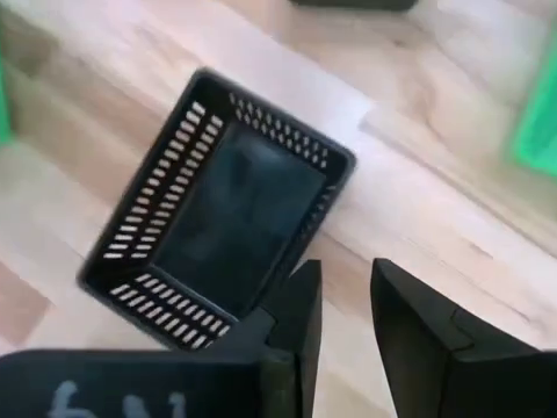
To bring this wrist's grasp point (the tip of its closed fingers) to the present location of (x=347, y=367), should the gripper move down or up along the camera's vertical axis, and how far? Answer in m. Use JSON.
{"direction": "down", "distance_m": 0.093}

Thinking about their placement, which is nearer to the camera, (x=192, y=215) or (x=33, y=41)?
(x=192, y=215)

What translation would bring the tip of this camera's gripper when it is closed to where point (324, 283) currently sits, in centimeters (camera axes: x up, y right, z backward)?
(-3.4, 1.3, -16.1)

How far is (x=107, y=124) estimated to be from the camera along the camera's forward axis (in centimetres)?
30.5

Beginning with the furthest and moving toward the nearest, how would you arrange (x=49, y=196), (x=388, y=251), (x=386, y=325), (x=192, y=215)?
(x=49, y=196)
(x=192, y=215)
(x=388, y=251)
(x=386, y=325)

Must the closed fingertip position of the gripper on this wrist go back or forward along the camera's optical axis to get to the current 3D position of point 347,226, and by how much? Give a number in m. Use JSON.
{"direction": "forward", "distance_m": 0.159}

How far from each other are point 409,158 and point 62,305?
28.6cm

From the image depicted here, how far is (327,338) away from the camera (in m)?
0.27

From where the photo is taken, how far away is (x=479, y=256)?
0.817 feet

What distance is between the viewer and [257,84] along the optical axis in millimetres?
284

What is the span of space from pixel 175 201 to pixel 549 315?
27.1 cm

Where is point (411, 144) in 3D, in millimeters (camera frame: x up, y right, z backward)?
(46, 94, -261)

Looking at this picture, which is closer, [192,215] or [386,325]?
[386,325]

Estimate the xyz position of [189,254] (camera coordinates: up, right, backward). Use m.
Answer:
(-0.034, -0.065, -0.287)

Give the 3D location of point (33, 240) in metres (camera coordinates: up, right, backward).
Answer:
(-0.025, -0.193, -0.313)

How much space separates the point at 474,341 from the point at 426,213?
212 millimetres

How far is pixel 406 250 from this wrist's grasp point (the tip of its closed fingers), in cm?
16.7

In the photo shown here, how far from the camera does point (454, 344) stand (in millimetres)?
59

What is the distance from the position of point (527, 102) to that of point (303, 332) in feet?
0.87

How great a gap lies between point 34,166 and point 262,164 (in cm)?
18.6

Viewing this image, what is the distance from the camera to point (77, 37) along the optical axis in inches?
12.36

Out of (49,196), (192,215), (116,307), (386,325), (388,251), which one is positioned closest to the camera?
(386,325)

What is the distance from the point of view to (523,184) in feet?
0.81

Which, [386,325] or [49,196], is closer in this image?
[386,325]

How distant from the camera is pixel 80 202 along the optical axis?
307mm

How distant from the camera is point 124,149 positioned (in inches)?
11.87

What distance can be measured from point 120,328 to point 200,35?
23.1 centimetres
